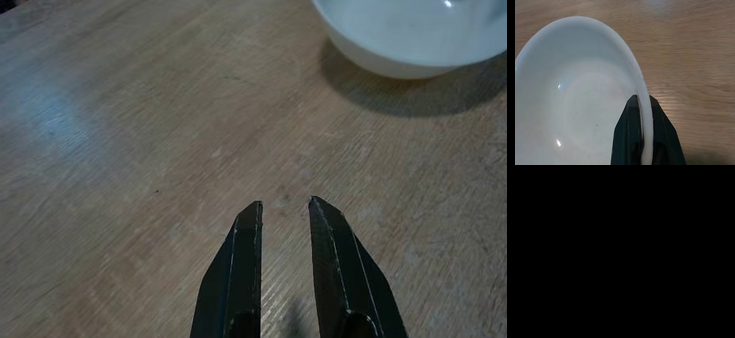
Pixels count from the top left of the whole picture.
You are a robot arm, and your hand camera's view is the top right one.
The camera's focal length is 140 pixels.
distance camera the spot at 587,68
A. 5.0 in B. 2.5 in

A. 5.0 in

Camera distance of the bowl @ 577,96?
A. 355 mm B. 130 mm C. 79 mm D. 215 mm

B. 130 mm

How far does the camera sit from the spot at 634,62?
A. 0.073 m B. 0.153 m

A. 0.073 m

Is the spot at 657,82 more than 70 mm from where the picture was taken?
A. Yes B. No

A. Yes

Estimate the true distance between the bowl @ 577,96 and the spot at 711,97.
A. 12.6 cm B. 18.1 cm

A. 12.6 cm

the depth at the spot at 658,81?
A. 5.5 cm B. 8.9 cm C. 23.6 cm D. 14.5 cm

D. 14.5 cm

